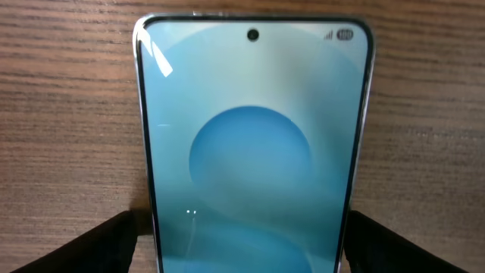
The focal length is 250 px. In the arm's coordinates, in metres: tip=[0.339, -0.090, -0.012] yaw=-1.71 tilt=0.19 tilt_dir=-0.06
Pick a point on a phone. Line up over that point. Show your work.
Phone: pixel (255, 80)
Spot straight below the gripper: (240, 224)
Offset right in the image ~ 0.004 m
Offset up in the image ~ 0.055 m
Image right, in the arm's axes = (cos(yaw), sin(yaw)) = (cos(-1.71), sin(-1.71)) = (-0.139, -0.990)
Image up, in the arm's axes = (-sin(yaw), cos(yaw)) = (0.990, -0.139)
Move = offset right * image right + offset up * image up = 0.004 * (-0.139, -0.990) + 0.055 * (0.990, -0.139) = (0.054, -0.012) m
Target = tip + move = (0.339, -0.090) + (0.054, -0.012) = (0.393, -0.102) m
Distance to move = sqrt(0.054**2 + (-0.012)**2) = 0.055 m
Lined up already (within 0.02 m)? 0.055 >= 0.02, so no
